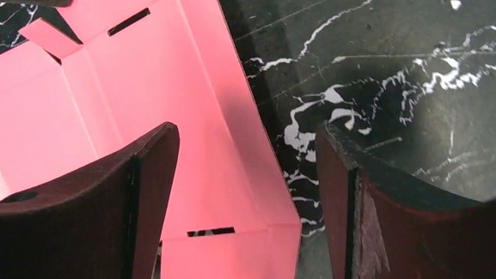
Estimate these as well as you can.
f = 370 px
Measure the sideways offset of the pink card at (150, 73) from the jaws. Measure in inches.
left: 2.1 inches
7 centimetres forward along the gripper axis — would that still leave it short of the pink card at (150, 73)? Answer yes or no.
no
